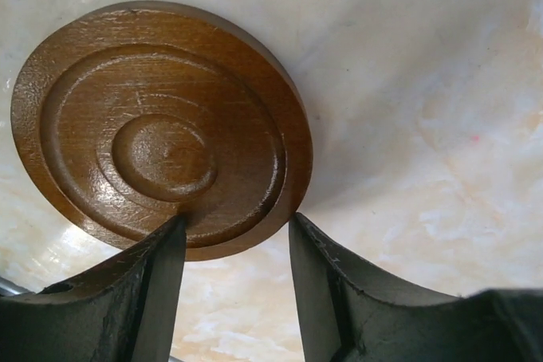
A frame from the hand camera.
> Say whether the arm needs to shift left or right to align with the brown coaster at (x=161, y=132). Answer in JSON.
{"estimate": "left"}
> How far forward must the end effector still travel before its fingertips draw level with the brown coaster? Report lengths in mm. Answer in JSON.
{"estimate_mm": 13}
